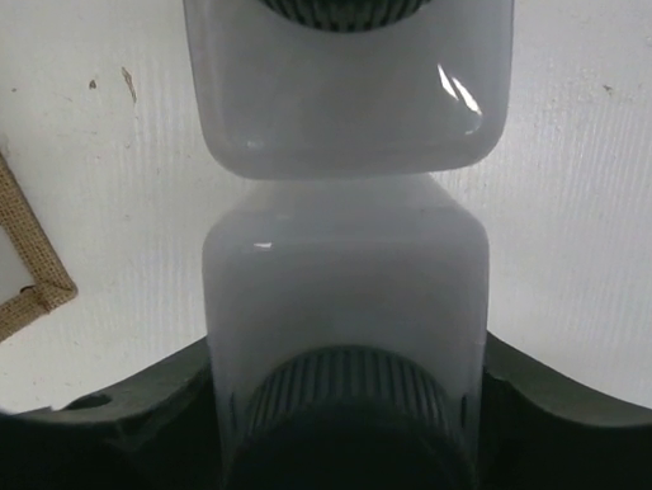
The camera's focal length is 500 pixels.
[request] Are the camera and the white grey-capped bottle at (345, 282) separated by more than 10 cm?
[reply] no
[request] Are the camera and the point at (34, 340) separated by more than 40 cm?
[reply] no
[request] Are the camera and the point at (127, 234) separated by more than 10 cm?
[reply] yes
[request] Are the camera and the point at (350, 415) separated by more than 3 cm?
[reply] yes
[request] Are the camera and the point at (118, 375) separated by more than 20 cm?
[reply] yes
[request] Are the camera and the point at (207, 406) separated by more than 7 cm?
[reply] yes
